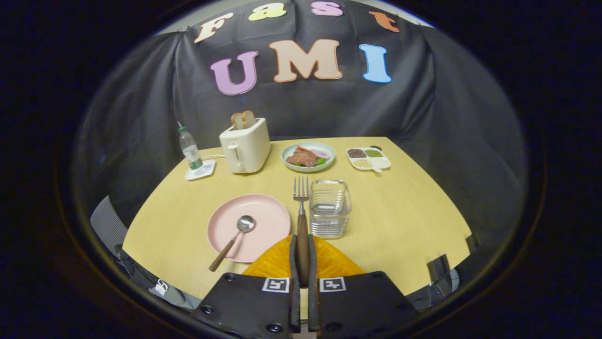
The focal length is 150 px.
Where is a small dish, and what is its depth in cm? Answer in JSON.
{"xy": [310, 145], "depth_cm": 65.2}
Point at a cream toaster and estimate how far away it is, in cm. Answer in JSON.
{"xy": [245, 142], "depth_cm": 44.7}
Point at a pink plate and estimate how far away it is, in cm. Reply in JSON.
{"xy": [260, 206], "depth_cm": 38.5}
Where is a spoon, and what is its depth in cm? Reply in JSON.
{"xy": [245, 224], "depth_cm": 32.7}
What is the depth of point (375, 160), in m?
0.532
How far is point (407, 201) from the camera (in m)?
0.367
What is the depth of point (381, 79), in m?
0.569
